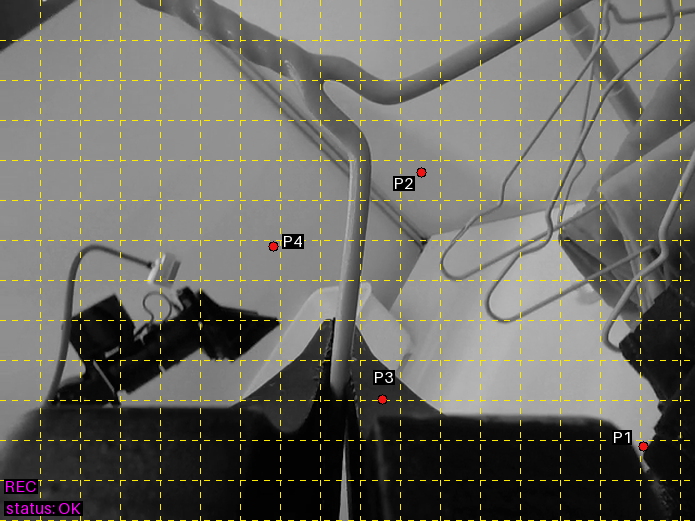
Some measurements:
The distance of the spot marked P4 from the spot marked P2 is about 15.2 inches.
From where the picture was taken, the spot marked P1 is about 18.0 inches away.
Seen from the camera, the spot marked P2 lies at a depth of 38.8 inches.
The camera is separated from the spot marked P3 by 3.1 inches.
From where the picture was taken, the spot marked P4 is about 39.2 inches away.
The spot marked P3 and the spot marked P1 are 20.5 inches apart.
